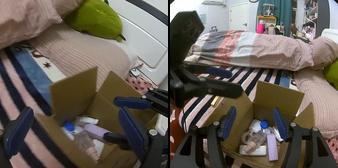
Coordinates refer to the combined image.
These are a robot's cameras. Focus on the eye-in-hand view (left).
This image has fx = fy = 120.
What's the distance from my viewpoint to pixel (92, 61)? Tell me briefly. I'd estimate 448 millimeters.
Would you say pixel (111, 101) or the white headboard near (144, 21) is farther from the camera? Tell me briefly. It would be the white headboard near (144, 21).
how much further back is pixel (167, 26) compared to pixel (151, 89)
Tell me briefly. 312 millimeters behind.
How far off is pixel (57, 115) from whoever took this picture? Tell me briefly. Pixel (57, 115) sits about 237 millimeters away.
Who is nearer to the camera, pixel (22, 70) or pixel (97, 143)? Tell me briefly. Pixel (97, 143), by the look of it.
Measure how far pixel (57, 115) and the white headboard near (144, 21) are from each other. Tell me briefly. Somewhere around 681 millimeters.
